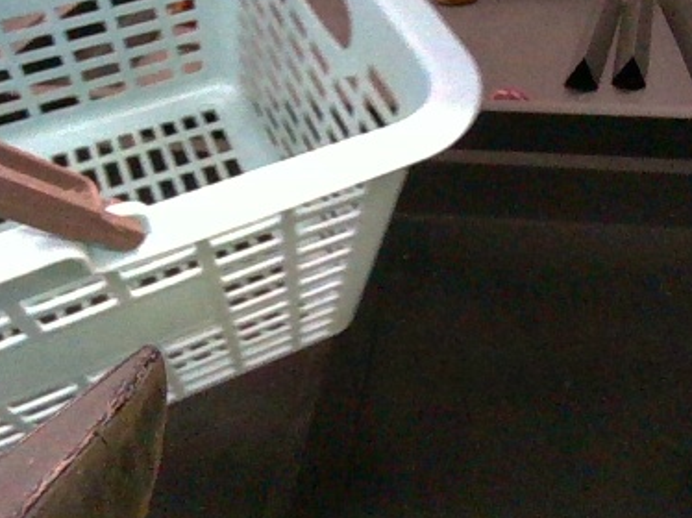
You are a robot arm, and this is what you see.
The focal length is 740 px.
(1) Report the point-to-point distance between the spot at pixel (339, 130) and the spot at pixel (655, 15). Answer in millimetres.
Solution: about 1040 millimeters
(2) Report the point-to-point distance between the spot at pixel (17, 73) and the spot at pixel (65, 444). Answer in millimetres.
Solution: about 402 millimeters
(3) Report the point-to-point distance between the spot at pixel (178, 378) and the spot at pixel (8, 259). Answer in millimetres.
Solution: about 134 millimeters
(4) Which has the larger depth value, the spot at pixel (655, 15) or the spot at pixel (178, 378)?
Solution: the spot at pixel (655, 15)
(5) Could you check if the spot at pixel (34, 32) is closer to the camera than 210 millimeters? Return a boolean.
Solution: false
